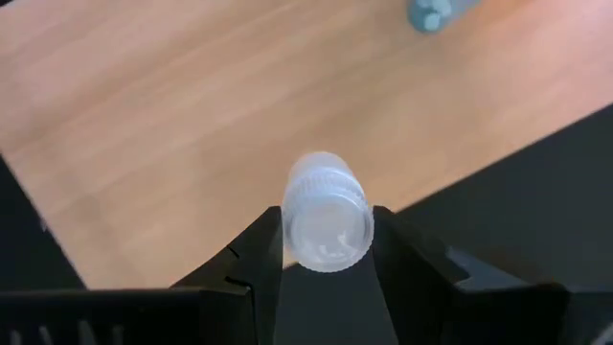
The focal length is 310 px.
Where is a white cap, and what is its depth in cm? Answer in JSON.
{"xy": [329, 223], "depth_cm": 10.1}
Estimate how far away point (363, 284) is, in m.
0.23
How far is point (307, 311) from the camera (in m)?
0.23
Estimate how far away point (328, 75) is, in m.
0.17
